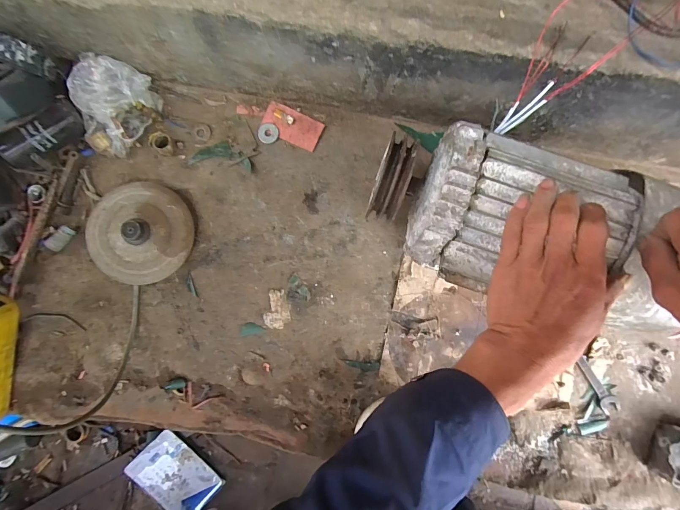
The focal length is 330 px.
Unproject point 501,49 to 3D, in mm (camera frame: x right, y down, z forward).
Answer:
(173, -220, 357)

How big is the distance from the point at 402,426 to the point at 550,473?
1.259 ft

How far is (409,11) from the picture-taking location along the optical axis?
1.161 ft

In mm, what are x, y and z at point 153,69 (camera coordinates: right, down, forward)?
(-264, -262, 472)

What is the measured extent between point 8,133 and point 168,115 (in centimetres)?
19.0

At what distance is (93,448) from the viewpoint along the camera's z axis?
2.064 feet

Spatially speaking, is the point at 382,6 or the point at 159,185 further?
the point at 159,185

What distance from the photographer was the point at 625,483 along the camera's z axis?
48.0 centimetres

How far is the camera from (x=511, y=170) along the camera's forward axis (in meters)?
0.333

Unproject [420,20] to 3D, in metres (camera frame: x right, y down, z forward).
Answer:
(0.085, -0.250, 0.354)

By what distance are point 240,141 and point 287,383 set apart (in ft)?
1.210

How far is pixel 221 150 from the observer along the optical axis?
1.653ft

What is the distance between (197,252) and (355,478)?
373 millimetres

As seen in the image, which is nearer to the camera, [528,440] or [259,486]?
[528,440]

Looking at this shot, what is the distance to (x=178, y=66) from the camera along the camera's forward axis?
0.460m

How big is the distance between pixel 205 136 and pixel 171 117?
0.061 meters

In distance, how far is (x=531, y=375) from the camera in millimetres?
275

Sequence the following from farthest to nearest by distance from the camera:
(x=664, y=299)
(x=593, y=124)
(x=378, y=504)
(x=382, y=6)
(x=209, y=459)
(x=209, y=459)
(x=593, y=124)
(x=382, y=6)
(x=664, y=299)
(x=378, y=504)

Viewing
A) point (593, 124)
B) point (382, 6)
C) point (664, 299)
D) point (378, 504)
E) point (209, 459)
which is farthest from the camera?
point (209, 459)

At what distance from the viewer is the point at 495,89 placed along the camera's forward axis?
1.352 ft

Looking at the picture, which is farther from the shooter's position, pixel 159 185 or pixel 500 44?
pixel 159 185

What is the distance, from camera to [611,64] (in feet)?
1.182

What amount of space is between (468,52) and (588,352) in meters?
0.450
